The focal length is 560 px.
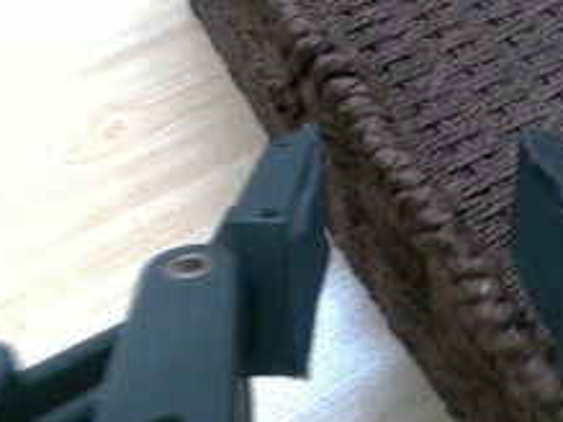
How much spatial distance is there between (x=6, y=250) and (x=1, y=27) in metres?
0.12

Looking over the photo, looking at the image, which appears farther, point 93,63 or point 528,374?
point 93,63

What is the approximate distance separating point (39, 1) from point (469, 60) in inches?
8.34

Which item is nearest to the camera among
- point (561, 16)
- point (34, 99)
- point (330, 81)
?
point (330, 81)

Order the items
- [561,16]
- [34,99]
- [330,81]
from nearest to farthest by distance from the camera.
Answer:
1. [330,81]
2. [561,16]
3. [34,99]

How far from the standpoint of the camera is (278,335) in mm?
84

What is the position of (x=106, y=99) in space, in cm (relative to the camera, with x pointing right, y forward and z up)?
(-7.6, 26.4, 5.0)

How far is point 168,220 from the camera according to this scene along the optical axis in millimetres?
234

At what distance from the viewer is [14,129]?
0.27m

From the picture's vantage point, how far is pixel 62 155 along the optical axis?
25.6cm

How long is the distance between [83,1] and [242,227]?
0.25 m

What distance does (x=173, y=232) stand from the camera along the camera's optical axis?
0.23 meters

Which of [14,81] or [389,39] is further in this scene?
[14,81]

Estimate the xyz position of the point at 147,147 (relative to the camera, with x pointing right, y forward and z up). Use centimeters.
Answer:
(-5.5, 24.9, 2.7)

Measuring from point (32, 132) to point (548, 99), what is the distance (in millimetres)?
223

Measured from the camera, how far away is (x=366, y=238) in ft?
0.52

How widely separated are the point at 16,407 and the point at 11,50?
0.844 feet

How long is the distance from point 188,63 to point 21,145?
78 millimetres

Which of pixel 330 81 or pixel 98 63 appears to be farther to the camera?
pixel 98 63

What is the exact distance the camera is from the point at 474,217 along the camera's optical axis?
20.5 cm

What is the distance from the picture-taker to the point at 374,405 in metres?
0.19

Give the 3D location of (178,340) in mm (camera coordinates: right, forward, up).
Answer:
(-11, 66, -14)

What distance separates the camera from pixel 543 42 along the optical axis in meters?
0.23
